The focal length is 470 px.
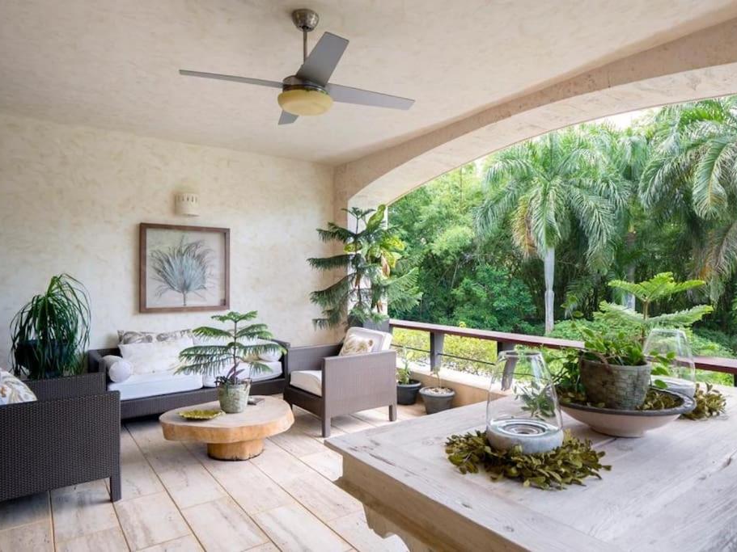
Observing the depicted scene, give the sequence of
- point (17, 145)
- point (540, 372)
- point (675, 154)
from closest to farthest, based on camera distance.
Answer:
point (540, 372) < point (17, 145) < point (675, 154)

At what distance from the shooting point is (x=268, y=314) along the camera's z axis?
543 centimetres

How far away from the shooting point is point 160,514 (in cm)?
253

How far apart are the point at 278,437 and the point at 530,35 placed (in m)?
3.32

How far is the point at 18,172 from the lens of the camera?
13.5 feet

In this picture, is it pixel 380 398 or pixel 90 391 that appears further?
pixel 380 398

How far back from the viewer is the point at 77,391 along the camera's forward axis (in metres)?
3.20

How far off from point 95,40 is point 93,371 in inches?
105

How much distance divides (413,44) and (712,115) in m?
10.5

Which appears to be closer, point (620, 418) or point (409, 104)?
point (620, 418)

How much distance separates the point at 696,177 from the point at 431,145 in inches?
306

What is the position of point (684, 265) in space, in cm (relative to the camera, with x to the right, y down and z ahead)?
(807, -27, 1197)

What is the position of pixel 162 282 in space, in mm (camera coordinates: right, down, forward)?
(-2096, 66, 4764)

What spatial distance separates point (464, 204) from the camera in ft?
50.1

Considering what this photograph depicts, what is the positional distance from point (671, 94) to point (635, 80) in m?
0.42

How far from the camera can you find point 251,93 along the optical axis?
11.7 feet

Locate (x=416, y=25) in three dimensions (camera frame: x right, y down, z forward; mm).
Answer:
(266, -1394, 2603)

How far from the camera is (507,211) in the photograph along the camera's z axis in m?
13.2

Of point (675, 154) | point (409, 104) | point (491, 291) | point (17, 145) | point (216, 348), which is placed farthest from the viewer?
point (491, 291)

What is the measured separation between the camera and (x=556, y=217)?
12.5m

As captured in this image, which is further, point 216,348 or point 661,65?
point 216,348

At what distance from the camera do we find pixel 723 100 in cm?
1017

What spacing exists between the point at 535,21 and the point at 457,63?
0.60 meters
